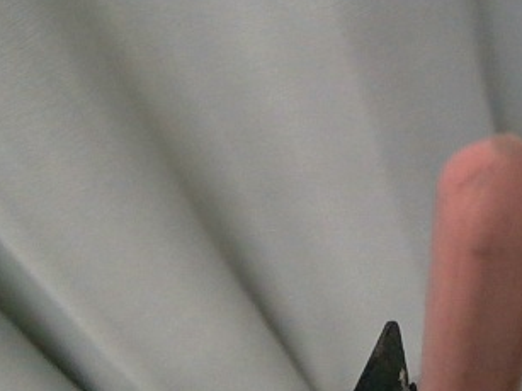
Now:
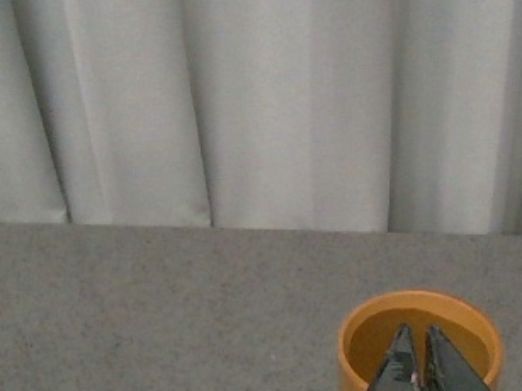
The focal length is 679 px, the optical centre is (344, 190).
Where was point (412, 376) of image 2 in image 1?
on the gripper
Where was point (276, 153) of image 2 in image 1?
[371, 307]
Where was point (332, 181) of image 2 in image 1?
hidden
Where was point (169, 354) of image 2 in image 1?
out of view
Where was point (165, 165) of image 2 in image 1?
[235, 372]
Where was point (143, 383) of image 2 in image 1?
out of view
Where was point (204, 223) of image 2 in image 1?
out of view
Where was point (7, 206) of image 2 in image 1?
out of view
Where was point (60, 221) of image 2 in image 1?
out of view
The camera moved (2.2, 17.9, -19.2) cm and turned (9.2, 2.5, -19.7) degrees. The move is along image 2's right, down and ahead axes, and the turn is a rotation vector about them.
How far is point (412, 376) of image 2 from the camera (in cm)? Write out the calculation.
Same point in image 1: it moves with the camera, so can't triangulate
Depth ≈ 8.6 cm
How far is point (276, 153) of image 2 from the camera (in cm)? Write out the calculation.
Same point in image 1: (371, 307)
Lens distortion: small
Corrected for the turn = (371, 307) rotated by (-9.2, -2.5, 19.7) degrees = (280, 419)
Parallax in y = 419 - 153 = 266 px
Pixels from centre = 419 - 190 = 229 px
Depth = (focal length × move down - pixels from centre × move ahead) / parallax = (679 × 17.9 - 229 × (-19.2)) / 266 = (12154.1 - (-4396.8)) / 266 = 16550.9 / 266 = 62.2 cm
